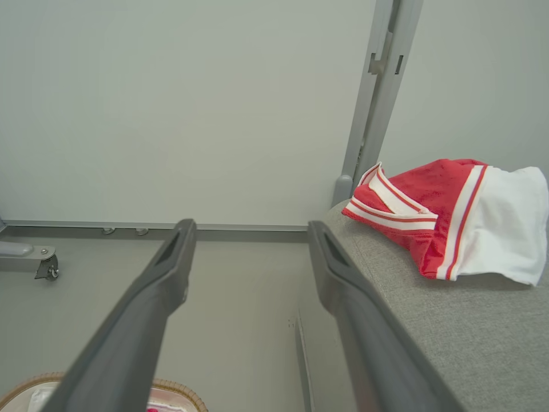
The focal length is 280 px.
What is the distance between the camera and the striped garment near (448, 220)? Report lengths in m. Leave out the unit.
0.291
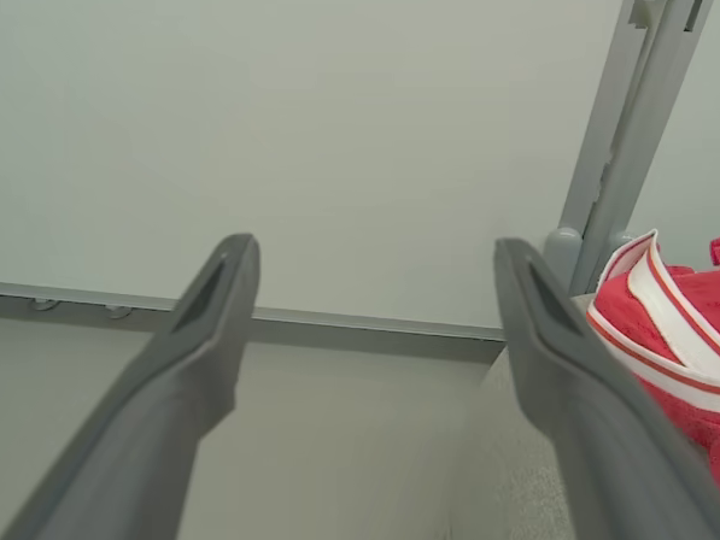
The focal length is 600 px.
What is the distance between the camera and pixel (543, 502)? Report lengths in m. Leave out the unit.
0.323
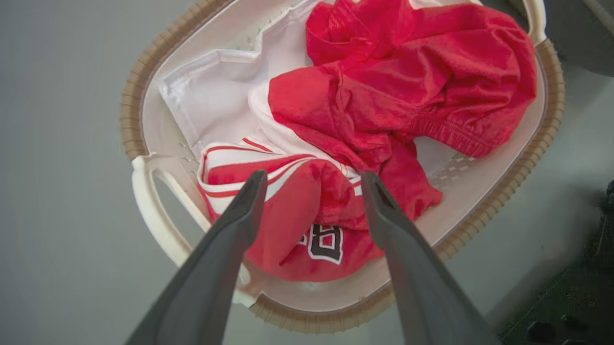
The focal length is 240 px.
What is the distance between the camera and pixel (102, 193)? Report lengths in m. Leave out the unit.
0.306
